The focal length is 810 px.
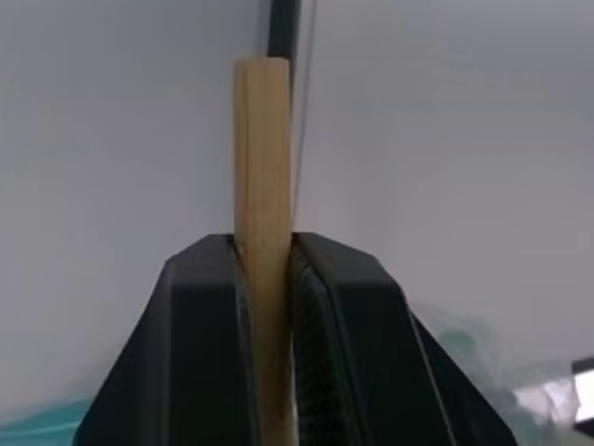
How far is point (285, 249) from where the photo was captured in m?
0.10

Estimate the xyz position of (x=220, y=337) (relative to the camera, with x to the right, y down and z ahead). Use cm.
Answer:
(-0.7, 1.0, 7.2)

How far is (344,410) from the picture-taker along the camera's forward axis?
68 mm

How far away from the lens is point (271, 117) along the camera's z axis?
101 millimetres

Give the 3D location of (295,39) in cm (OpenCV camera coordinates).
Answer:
(-0.2, -15.2, 67.0)

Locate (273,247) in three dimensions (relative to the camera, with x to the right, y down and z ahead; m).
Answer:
(-0.003, 0.003, 0.095)

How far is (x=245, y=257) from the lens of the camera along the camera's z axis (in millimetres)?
95

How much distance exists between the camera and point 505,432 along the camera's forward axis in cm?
6.9

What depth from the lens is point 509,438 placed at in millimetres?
69

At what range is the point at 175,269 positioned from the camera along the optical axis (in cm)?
8.4

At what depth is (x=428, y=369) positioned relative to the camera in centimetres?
7.2

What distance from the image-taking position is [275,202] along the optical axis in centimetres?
9.7
